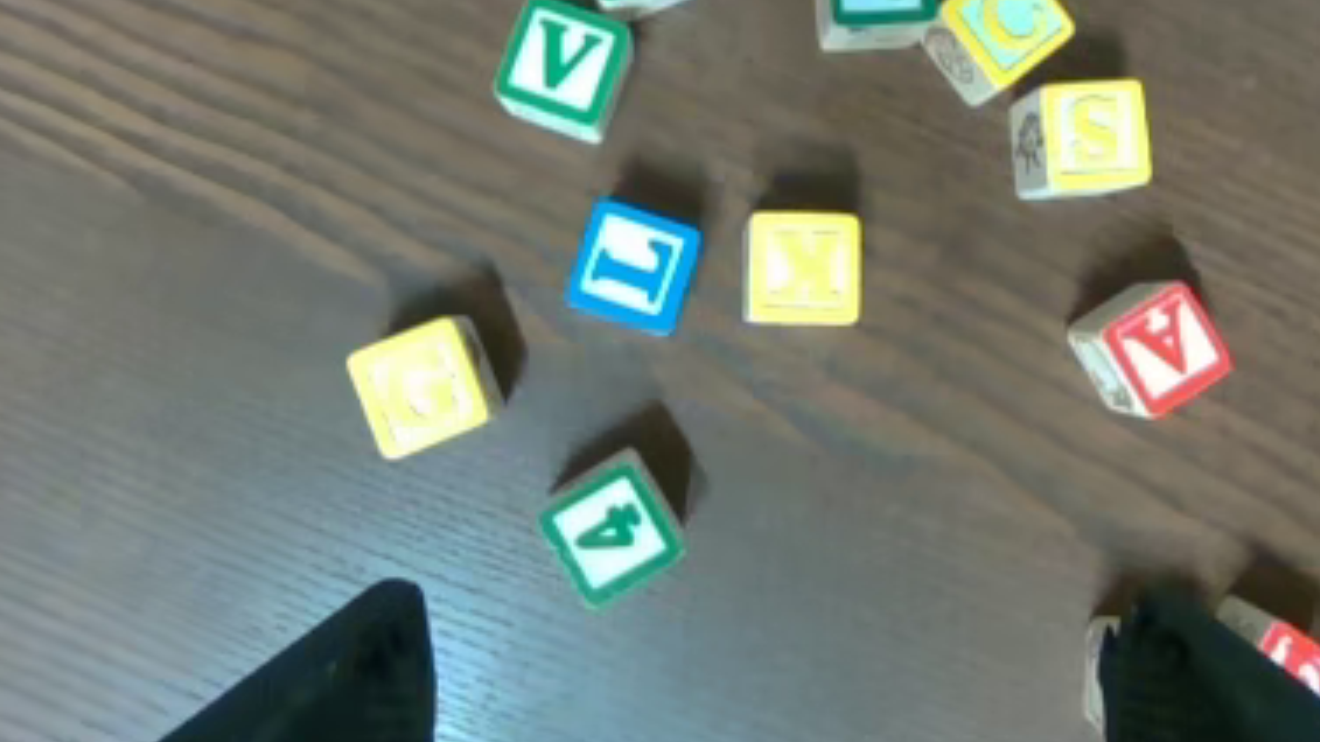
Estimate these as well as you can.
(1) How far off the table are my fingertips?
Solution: 9.6 inches
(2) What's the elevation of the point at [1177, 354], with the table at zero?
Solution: 1.2 inches
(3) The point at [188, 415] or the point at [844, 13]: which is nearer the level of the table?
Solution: the point at [188, 415]
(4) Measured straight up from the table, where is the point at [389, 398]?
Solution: 1.2 inches
